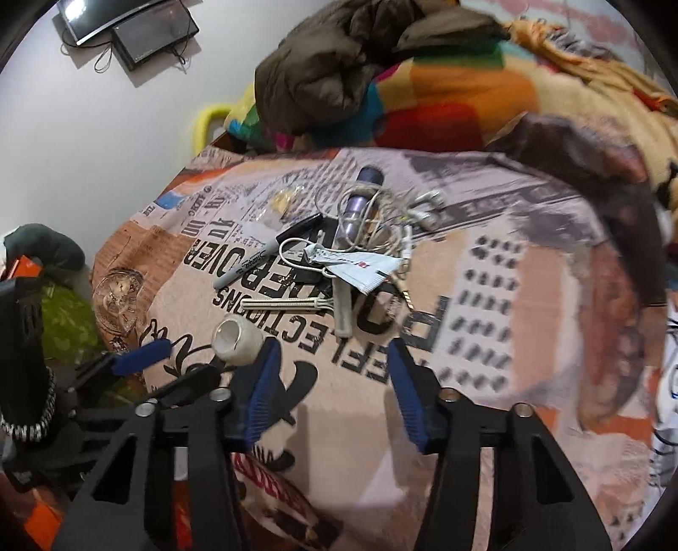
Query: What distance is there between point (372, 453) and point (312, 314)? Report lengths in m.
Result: roughly 0.111 meters
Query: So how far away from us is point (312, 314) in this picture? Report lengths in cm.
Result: roughly 20.0 centimeters
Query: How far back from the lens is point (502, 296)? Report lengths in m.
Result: roughly 0.152 meters
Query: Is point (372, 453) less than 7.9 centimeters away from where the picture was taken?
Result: no
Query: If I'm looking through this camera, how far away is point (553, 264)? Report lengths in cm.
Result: roughly 14.5 centimeters
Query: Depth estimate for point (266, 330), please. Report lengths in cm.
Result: roughly 20.7 centimeters
